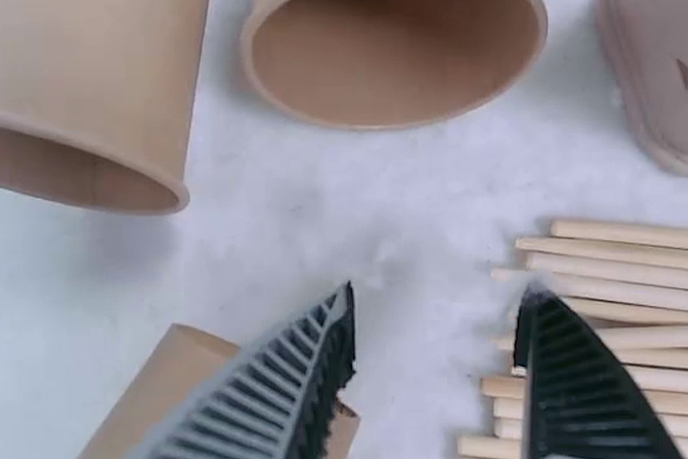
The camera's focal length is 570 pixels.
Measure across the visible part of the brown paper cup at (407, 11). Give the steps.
Actual size: about 6.3 cm
Edge pixels: (253, 11), (544, 11)
Size in the image = 544 - 253 = 291 px
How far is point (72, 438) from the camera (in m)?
0.162
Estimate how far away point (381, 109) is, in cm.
16.1
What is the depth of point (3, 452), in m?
0.163
